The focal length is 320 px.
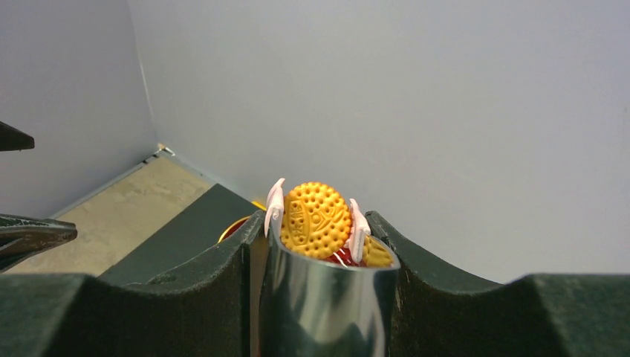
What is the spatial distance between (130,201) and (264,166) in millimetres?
291

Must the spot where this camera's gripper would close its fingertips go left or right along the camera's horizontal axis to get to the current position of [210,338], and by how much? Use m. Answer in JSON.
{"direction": "left", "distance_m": 0.021}

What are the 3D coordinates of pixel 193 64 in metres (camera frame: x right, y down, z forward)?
(-0.242, -0.227, 0.609)

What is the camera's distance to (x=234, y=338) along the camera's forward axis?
8.3 centimetres

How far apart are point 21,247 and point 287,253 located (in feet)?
0.705

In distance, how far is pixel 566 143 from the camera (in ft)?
1.207

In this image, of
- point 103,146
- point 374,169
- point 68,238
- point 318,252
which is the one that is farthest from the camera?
point 103,146

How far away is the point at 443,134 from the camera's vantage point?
439 millimetres

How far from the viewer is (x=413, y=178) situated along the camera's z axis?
1.641 feet

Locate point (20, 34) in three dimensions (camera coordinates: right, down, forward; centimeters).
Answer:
(-45.6, -22.6, 48.5)

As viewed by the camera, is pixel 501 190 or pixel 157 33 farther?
pixel 157 33

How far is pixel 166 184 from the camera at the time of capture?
2.359ft

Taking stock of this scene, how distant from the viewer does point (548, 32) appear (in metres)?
0.328

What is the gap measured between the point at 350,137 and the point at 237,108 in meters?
0.237

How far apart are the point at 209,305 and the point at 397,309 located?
50 mm

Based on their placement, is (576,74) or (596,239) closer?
(576,74)

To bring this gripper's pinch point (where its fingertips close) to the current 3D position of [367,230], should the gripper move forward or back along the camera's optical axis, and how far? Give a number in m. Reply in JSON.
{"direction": "back", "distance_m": 0.027}

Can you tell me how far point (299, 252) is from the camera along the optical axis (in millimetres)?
129

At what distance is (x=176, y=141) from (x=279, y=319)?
30.29 inches

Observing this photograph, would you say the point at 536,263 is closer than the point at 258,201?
Yes

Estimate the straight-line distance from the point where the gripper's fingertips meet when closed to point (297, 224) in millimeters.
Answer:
19

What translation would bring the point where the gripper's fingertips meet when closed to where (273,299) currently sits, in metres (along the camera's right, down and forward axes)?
(-0.014, 0.022, -0.046)

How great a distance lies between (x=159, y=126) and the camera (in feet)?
2.551

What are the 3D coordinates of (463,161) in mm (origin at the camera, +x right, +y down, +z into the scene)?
(196, -32, 444)

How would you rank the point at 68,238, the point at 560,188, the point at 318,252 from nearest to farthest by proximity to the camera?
1. the point at 318,252
2. the point at 68,238
3. the point at 560,188

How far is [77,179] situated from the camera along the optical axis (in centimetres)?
67.3

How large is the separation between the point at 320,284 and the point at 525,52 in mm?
378
